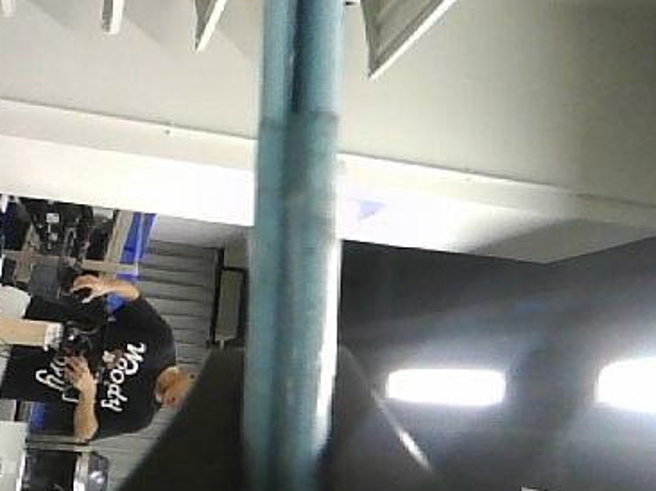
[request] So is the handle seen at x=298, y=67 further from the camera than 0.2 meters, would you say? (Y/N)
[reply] N.
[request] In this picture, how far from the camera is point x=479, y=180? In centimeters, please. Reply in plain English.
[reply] Looking through the camera, point x=479, y=180 is about 312.4 centimeters away.
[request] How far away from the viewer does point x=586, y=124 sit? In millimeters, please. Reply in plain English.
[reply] Along the camera's viewing axis, point x=586, y=124 is 3284 millimeters out.
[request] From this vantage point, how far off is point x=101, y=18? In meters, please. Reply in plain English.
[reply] Point x=101, y=18 is at a depth of 2.797 meters.
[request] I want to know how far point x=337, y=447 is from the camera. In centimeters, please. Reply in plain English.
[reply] Looking through the camera, point x=337, y=447 is about 9.4 centimeters away.
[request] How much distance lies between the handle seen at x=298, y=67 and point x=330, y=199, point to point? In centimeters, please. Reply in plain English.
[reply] The distance from the handle seen at x=298, y=67 to point x=330, y=199 is 1.5 centimeters.
